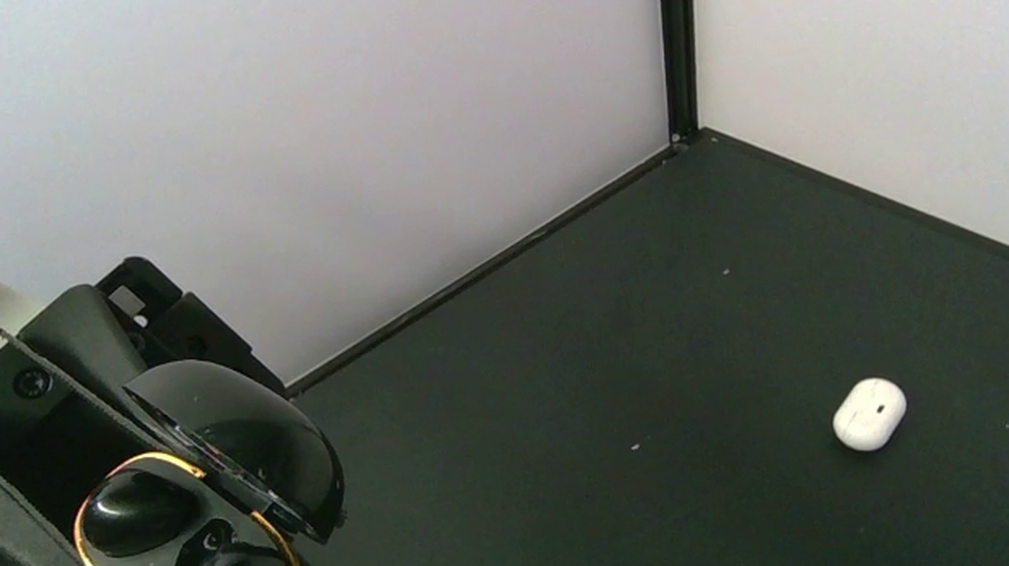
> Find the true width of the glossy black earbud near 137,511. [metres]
0.016 metres.
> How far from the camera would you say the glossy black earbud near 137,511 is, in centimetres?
11.9 centimetres.
